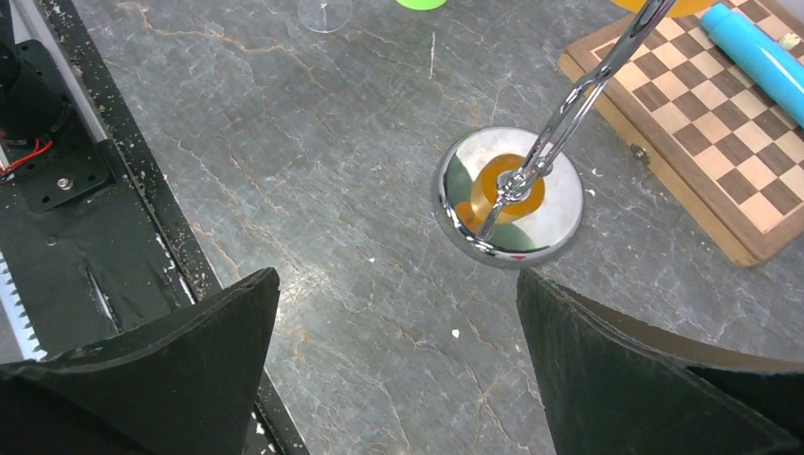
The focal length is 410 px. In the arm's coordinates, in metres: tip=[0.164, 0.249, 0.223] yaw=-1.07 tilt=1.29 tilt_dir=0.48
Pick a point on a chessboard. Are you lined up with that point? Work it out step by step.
Chessboard: at (682, 104)
Spot straight below the gripper: (383, 347)
Error right in the picture ≈ 0.313 m
Error up in the picture ≈ 0.247 m
Picture right, in the arm's axes = (cos(yaw), sin(yaw)) = (cos(-1.07), sin(-1.07)) = (0.480, -0.877)
Picture up, in the arm's axes = (-sin(yaw), cos(yaw)) = (0.877, 0.480)
Move = error right × picture right + error up × picture up = 0.313 × (0.480, -0.877) + 0.247 × (0.877, 0.480) = (0.367, -0.156) m
Target = tip + move = (0.164, 0.249) + (0.367, -0.156) = (0.531, 0.093) m
Distance to move = √(0.367² + (-0.156)²) = 0.399 m
Lined up (within 0.02 m)? 0.399 ≥ 0.02, so no
